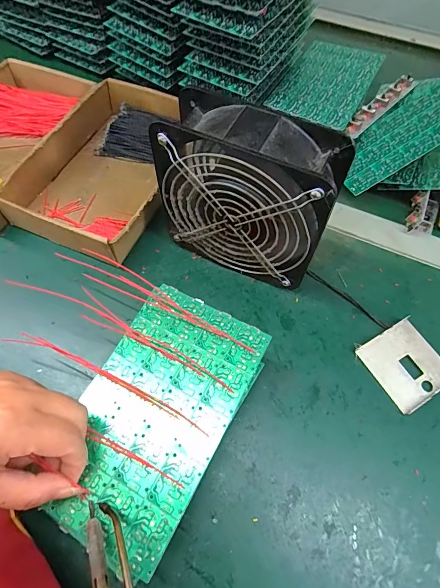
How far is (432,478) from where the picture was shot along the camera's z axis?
0.947 ft

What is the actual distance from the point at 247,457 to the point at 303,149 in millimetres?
249

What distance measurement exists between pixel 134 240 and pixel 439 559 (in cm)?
37.9

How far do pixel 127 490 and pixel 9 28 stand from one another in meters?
0.719

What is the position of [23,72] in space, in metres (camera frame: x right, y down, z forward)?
(-0.266, -0.300, 0.482)

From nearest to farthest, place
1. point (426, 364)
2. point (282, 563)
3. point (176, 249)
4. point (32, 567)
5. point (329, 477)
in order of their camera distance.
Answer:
point (32, 567) < point (282, 563) < point (329, 477) < point (426, 364) < point (176, 249)

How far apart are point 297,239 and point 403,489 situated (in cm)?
21.9

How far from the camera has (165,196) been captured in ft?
1.076

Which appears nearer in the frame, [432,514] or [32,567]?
[32,567]

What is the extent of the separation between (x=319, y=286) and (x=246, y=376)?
0.495ft

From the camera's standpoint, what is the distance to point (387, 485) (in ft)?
0.941

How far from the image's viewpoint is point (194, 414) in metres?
0.256

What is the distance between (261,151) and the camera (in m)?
0.250

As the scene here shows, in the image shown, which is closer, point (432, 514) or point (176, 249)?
point (432, 514)

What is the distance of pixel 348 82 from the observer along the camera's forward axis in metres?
0.469

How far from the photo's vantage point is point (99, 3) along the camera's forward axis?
48.4 cm

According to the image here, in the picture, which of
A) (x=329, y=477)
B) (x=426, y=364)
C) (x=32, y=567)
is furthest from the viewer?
(x=426, y=364)

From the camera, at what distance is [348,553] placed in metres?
0.265

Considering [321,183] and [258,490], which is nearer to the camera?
[321,183]

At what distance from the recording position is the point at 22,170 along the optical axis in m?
0.389

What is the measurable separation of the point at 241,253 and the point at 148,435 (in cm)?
18.5

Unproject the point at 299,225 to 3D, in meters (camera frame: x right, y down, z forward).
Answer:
(0.063, -0.054, 0.281)

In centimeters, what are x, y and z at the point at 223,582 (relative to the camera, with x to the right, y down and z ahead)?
(0.3, 20.9, 25.7)
